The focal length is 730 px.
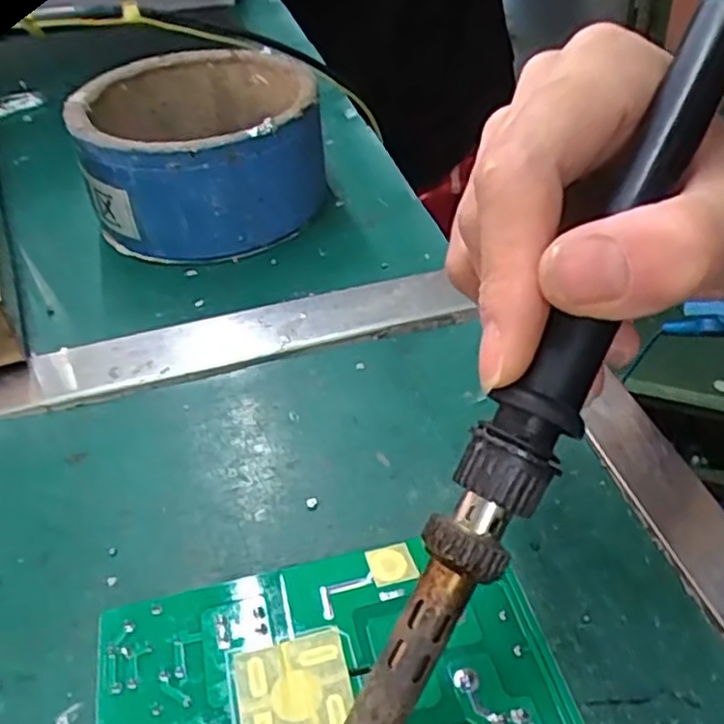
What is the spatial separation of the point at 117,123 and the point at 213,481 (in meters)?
0.225

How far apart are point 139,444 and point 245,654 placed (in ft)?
0.369

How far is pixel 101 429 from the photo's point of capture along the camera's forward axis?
28.4 centimetres

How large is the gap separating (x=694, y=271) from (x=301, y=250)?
0.242 meters

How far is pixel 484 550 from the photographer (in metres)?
0.152

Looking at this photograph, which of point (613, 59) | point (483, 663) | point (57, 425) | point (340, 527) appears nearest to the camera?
point (613, 59)

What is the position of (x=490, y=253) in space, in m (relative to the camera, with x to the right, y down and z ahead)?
(0.027, -0.023, 0.154)

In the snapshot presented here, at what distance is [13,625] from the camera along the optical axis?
0.225 meters

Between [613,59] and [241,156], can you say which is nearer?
[613,59]

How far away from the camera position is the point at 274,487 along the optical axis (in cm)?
25.8

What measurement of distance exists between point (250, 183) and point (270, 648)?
216 millimetres

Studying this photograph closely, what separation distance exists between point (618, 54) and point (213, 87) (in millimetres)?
298

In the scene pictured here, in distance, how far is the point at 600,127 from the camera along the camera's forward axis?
0.520 ft

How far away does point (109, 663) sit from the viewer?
7.44 inches

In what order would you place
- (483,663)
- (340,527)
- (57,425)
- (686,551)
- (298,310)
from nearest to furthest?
1. (483,663)
2. (686,551)
3. (340,527)
4. (57,425)
5. (298,310)

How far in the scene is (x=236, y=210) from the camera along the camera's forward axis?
342 millimetres

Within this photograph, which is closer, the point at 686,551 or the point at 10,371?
the point at 686,551

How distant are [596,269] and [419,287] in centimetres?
18.8

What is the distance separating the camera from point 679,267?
139 mm

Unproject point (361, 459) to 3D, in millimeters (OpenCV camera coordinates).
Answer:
(0, 36, 265)

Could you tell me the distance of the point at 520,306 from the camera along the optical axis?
0.492 ft

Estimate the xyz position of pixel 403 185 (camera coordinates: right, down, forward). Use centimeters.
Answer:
(2.3, -9.8, 40.4)

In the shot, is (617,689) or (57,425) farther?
(57,425)
